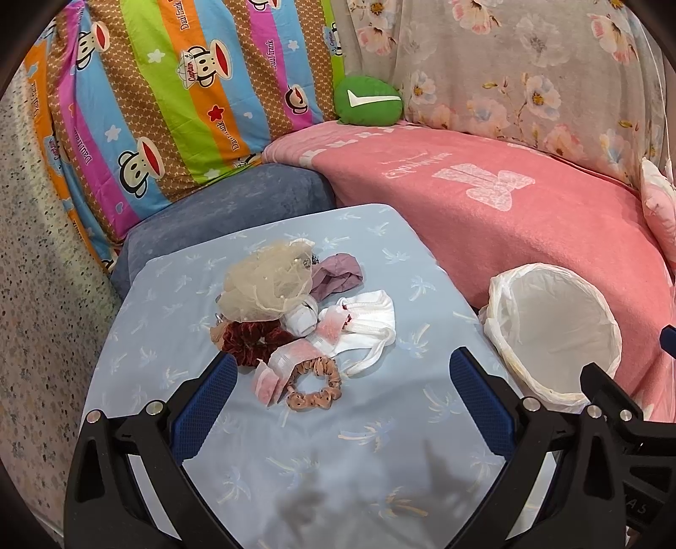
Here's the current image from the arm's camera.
The depth gap between point (264, 487) and the farther point (317, 370) is 91 millimetres.
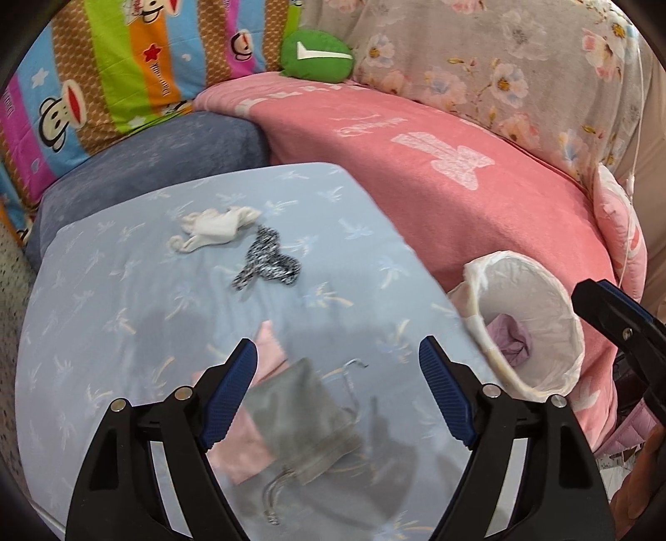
The depth gap between point (142, 344) and the farther point (533, 160) is 470 millimetres.
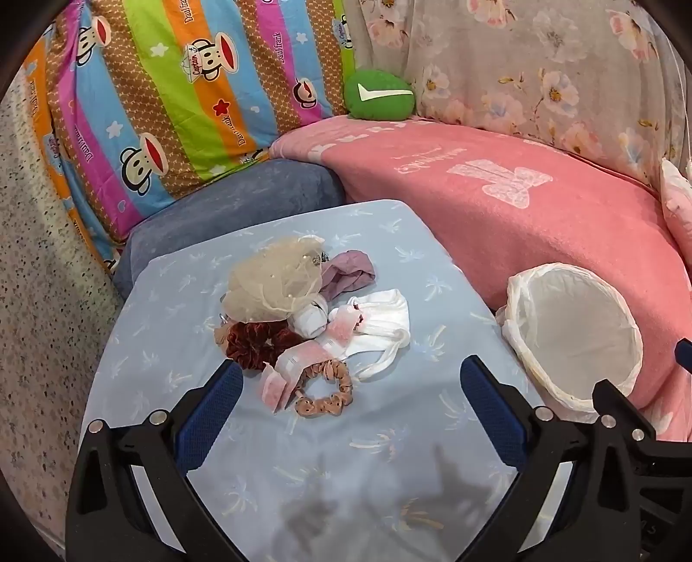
The depth gap between point (297, 425) and the farther point (502, 158) is 377 millimetres.
